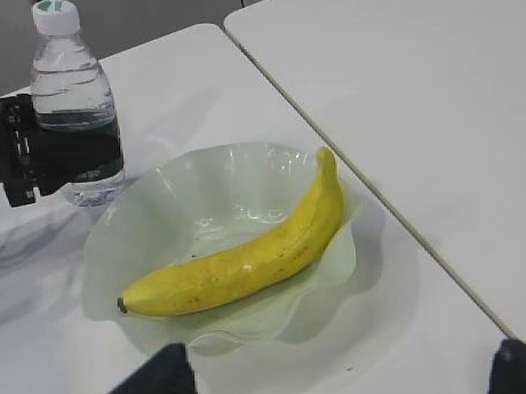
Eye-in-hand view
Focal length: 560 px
fingers to the bottle at (76,102) how far
My estimate: 434 millimeters.
